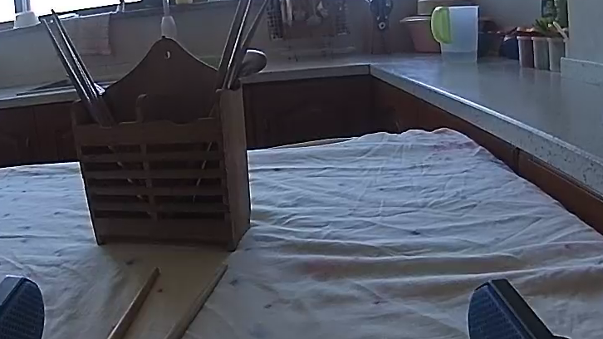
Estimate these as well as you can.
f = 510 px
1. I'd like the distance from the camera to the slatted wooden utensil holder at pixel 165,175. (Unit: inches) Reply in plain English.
The slatted wooden utensil holder at pixel 165,175 lies at roughly 17.3 inches from the camera.
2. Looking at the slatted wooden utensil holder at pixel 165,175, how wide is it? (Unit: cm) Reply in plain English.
The slatted wooden utensil holder at pixel 165,175 is approximately 15.7 centimeters in width.
